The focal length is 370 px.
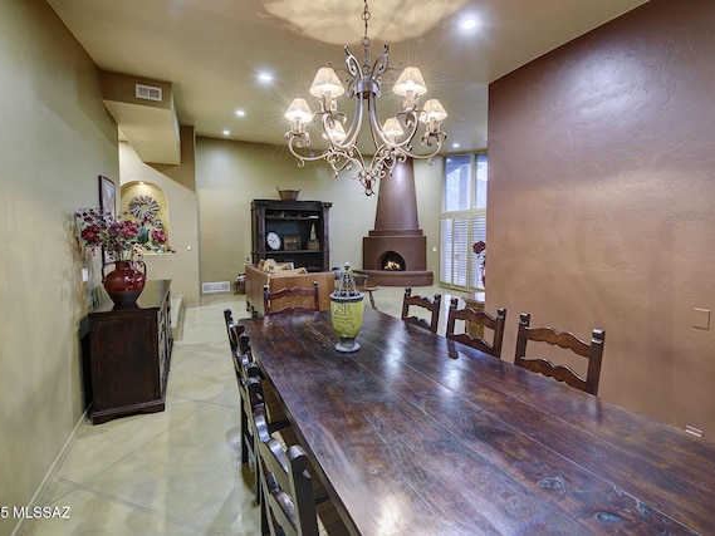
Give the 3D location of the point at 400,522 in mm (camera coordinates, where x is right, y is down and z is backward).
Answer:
(96, 570, -829)

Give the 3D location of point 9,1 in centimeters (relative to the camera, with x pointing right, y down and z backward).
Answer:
(-185, -142, -202)

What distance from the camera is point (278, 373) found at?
1743mm

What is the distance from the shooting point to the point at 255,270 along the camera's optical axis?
233 inches

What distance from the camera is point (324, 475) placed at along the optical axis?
101 centimetres

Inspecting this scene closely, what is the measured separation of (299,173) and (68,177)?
6475mm

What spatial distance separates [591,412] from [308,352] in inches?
52.1

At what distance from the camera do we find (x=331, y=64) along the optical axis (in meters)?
3.86

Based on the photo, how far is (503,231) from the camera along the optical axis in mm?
3887

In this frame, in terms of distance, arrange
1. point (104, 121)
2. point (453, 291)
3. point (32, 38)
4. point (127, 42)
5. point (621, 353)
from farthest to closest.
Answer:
point (453, 291), point (104, 121), point (127, 42), point (621, 353), point (32, 38)

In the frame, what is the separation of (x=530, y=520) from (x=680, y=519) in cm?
33

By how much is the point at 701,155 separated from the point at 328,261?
290 inches

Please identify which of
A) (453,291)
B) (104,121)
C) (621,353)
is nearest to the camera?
(621,353)

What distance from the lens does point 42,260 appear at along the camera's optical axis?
90.7 inches

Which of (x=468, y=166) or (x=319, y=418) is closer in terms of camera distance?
(x=319, y=418)

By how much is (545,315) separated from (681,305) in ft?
3.58

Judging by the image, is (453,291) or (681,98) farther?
(453,291)

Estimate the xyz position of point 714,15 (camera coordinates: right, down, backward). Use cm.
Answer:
(221, -156, -226)

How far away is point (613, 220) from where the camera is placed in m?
2.85

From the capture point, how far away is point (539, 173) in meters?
3.43

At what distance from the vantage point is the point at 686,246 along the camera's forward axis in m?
2.43

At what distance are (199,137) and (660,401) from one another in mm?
8421

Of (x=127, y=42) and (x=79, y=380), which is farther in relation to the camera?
(x=127, y=42)
